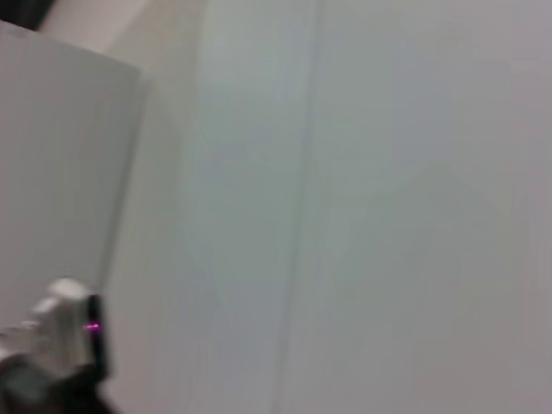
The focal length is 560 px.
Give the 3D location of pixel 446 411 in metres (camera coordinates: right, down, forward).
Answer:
(0.147, 0.176, 0.489)

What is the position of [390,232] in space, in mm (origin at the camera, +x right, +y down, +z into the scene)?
(121, 27, 594)

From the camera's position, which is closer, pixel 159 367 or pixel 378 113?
pixel 378 113

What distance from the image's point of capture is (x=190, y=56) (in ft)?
3.99

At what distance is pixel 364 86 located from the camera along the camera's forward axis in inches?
27.22

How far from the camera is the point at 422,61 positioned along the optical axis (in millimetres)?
616

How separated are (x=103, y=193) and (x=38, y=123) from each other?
0.754 feet

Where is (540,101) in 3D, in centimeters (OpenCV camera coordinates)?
(22.6, -9.0, 48.4)

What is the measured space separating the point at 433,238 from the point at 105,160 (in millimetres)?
1111

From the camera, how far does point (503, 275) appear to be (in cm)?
47.8

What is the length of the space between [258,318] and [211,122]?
43.1 cm

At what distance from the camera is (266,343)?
72.0 centimetres

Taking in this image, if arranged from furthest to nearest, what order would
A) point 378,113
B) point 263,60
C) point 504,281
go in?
point 263,60, point 378,113, point 504,281

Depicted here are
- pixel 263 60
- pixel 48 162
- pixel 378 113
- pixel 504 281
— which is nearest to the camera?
pixel 504 281

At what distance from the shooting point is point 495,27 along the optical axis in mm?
543

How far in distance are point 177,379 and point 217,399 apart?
0.429 ft

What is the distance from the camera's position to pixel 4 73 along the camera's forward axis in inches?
54.95

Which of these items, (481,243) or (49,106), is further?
(49,106)

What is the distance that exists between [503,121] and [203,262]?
54.7 centimetres

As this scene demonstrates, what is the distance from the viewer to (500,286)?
47.8 centimetres

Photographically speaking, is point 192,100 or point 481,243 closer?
point 481,243

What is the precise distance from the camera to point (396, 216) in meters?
0.59

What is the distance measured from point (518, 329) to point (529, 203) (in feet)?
0.34
